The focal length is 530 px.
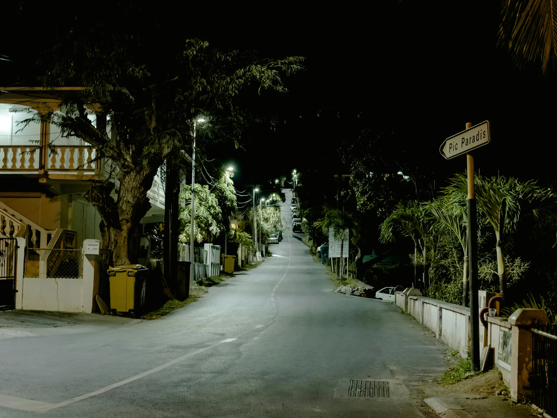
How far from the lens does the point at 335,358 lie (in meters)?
9.28

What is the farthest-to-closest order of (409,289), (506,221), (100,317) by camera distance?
1. (409,289)
2. (100,317)
3. (506,221)

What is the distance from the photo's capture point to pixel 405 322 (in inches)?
612

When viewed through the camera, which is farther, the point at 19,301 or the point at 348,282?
the point at 348,282

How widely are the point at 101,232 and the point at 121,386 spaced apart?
433 inches

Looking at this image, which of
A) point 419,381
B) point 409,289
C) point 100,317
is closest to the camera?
point 419,381

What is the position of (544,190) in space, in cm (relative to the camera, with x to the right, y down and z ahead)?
(527, -37, 1038)

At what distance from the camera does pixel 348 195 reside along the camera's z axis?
35697 millimetres

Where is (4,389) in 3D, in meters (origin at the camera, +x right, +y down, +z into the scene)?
(-3.36, 2.21, 6.47)

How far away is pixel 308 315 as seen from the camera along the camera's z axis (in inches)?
650

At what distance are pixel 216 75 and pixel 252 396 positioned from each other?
39.0 feet

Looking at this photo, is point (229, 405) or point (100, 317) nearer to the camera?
point (229, 405)

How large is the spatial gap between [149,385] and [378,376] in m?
3.39

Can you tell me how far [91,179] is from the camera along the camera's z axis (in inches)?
736

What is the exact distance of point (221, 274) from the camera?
3874 centimetres

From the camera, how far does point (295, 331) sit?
12678 mm

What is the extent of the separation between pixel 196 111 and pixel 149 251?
14.3 m

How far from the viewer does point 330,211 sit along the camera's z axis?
3542 cm

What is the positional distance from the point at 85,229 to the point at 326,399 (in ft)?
58.8

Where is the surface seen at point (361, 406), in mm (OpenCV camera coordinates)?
(971, 2316, 6156)

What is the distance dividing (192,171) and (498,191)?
17548 millimetres

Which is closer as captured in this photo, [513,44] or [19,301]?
[513,44]

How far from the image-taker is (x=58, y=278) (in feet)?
49.4
